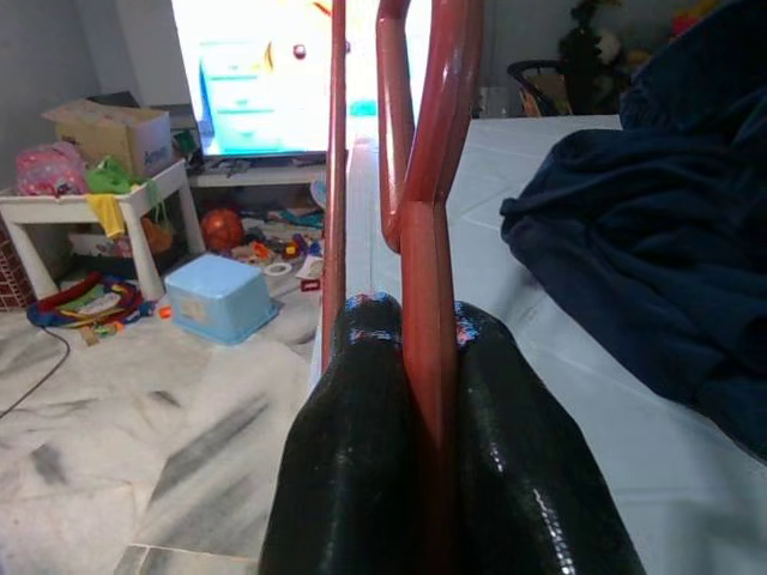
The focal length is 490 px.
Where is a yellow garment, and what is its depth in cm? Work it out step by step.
Location: (104, 206)
Opposite edges: (99, 195), (119, 235)
Span in pixels = sqrt((119 - 99)^2 + (235 - 195)^2) = 45 px
Physical span: about 13.6 cm
Depth = focal length * physical span / span in pixels = 490 * 13.6 / 45 = 148.1 cm
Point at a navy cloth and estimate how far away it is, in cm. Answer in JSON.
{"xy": [638, 224], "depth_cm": 26.1}
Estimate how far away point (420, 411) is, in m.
0.068
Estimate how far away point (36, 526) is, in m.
0.963
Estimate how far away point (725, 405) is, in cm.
17.7
